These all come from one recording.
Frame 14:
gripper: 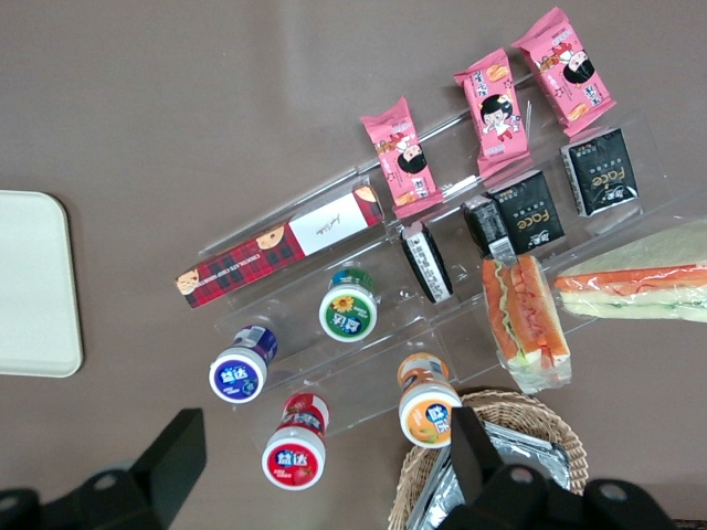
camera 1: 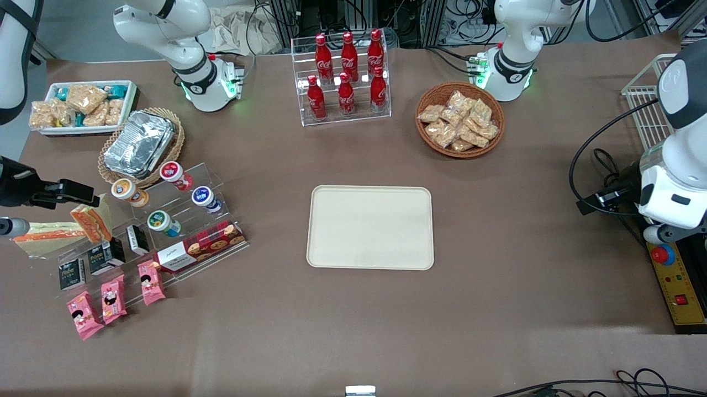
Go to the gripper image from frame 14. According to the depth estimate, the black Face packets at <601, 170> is 0.414 m from the camera.
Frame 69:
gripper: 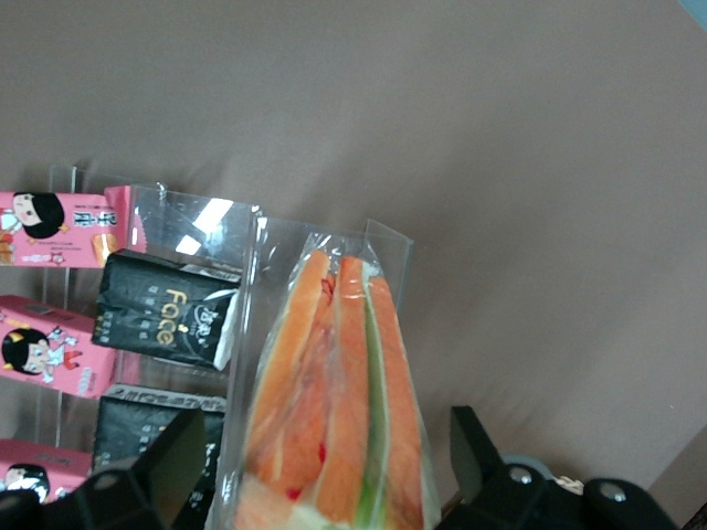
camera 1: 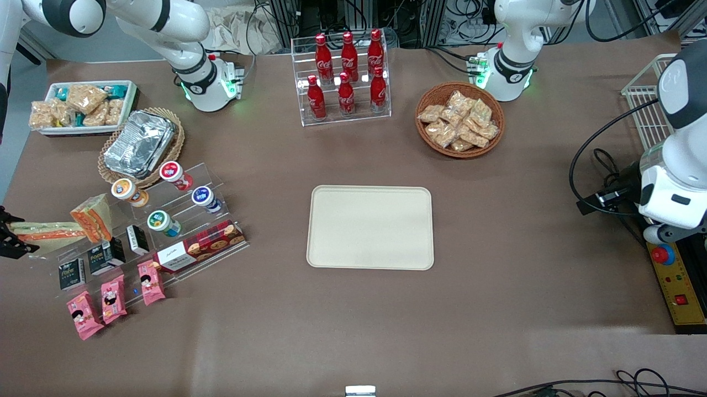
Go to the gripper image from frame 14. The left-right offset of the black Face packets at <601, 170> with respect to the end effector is 0.246 m right.
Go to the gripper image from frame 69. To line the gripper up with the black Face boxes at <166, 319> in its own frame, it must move 0.013 m up.
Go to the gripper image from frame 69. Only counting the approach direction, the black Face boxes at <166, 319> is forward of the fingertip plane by 0.081 m.
